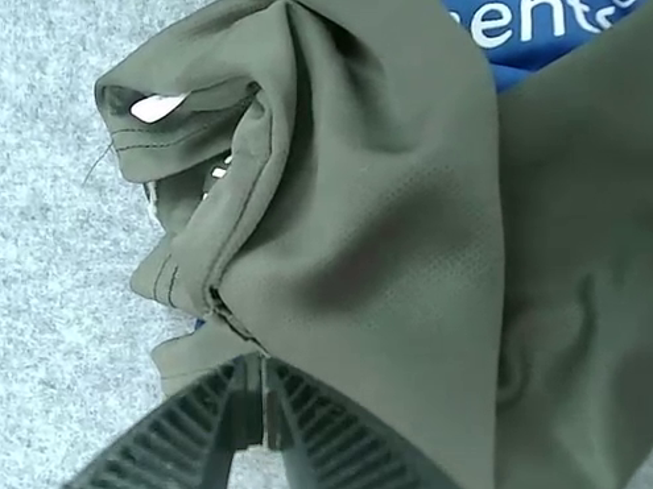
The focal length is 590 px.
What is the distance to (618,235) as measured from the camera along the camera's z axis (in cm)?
16.9

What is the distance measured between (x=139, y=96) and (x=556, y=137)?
0.413ft

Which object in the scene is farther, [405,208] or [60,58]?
[60,58]

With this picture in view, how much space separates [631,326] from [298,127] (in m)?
0.10

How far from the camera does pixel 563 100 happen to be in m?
0.17

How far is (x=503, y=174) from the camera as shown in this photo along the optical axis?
0.17 metres

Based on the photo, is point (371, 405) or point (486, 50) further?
point (486, 50)

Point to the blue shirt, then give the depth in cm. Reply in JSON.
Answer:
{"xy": [549, 7], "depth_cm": 18.1}

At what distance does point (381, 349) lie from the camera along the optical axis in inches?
5.59

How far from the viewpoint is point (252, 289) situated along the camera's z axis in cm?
14.6

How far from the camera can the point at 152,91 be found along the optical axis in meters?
0.18

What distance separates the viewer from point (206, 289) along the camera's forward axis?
0.489 ft

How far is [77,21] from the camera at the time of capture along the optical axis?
244 mm

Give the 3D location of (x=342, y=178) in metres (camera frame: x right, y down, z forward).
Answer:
(0.004, -0.016, 0.142)

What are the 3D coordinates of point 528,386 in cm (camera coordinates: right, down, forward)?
(5.6, 4.0, 16.9)

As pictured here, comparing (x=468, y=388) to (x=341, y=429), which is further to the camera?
(x=468, y=388)

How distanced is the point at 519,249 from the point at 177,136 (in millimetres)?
113

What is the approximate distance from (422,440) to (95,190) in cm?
17.6

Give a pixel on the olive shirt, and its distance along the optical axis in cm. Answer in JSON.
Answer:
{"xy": [404, 244], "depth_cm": 13.8}
